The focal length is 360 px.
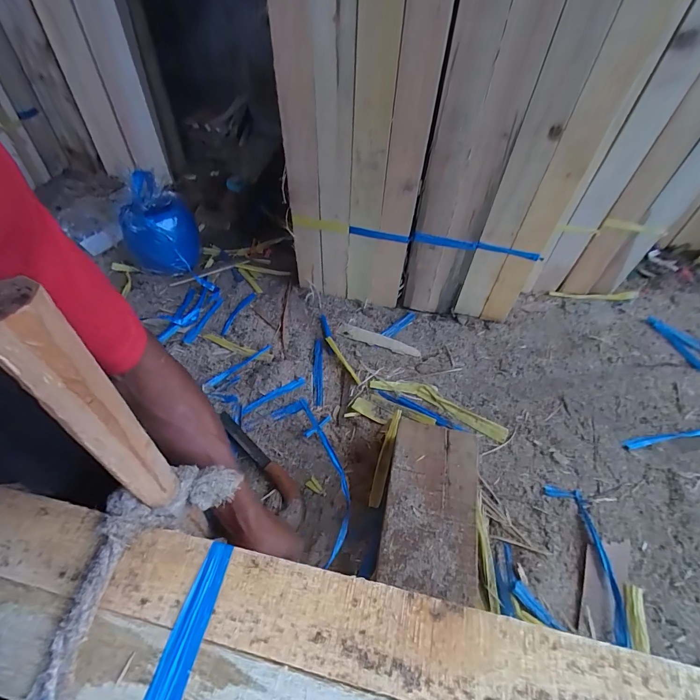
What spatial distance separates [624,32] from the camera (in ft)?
1.485

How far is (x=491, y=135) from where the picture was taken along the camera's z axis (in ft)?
1.759

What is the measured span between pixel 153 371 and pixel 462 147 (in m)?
0.544

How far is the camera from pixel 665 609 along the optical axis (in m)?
0.475

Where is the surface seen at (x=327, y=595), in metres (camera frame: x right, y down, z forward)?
(-0.018, 0.196, 0.288)

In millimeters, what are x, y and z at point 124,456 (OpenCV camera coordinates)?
(-169, 80, 270)

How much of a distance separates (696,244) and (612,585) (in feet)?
3.214

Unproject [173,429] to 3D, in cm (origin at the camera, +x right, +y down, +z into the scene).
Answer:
(-18.7, 8.4, 38.1)

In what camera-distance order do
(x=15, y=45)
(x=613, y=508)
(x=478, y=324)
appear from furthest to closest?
(x=15, y=45), (x=478, y=324), (x=613, y=508)

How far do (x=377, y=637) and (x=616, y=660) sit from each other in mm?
171

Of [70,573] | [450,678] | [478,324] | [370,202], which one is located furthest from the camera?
[478,324]

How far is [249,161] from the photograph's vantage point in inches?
50.20

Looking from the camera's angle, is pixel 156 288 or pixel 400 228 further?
pixel 156 288

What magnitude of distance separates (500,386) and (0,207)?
2.438ft

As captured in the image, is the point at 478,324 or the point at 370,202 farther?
the point at 478,324

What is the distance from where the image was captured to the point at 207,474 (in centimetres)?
36.2

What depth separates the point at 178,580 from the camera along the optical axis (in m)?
0.296

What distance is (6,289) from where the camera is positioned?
0.598ft

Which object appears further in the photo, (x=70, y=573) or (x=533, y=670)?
(x=70, y=573)

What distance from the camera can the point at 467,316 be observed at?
2.801ft

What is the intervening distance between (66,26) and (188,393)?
137.0 cm

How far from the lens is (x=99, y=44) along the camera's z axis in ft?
3.599

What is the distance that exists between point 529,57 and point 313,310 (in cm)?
59.3
